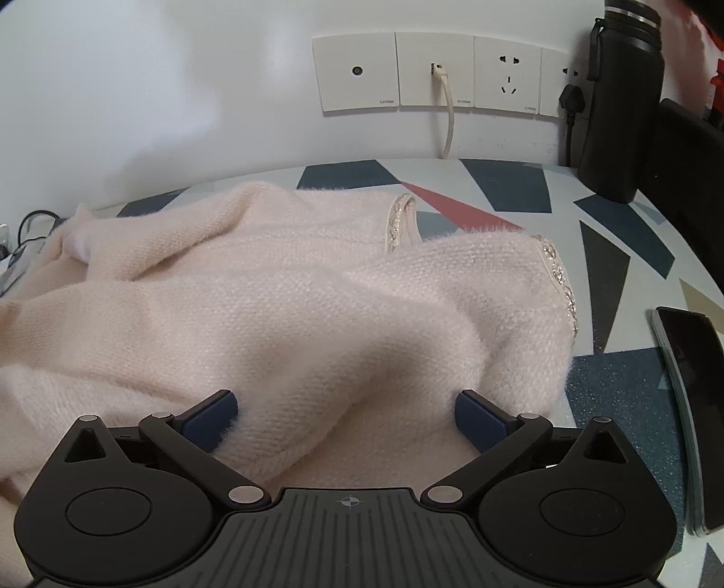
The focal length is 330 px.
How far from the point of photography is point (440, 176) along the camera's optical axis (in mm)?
324

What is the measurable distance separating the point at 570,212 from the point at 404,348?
0.259m

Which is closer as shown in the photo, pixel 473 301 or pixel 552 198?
pixel 473 301

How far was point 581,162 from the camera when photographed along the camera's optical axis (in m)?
0.301

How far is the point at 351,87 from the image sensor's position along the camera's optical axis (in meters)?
0.308

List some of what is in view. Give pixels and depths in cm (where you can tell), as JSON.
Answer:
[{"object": "fluffy pale pink sweater", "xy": [290, 308]}, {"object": "black bottle", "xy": [622, 100]}, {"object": "patterned table", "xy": [512, 186], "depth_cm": 30.4}, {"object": "dark phone", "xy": [690, 389]}]

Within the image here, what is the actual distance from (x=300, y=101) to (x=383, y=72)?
9.8 centimetres

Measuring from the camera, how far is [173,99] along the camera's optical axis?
1.007 ft

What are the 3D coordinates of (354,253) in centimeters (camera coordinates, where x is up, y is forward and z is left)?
(4.2, 22.9, -0.6)

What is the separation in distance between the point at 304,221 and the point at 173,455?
0.223 metres

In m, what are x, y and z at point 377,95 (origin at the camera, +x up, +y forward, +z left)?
(0.239, 0.312, -0.035)

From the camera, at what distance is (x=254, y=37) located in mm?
263

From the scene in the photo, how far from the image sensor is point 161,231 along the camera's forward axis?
0.234 metres

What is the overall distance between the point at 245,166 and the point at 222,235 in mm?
171

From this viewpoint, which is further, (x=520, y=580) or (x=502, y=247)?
(x=502, y=247)

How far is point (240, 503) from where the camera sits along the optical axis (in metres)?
0.055

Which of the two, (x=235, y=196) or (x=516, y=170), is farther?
(x=516, y=170)

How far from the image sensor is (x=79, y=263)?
0.868 feet
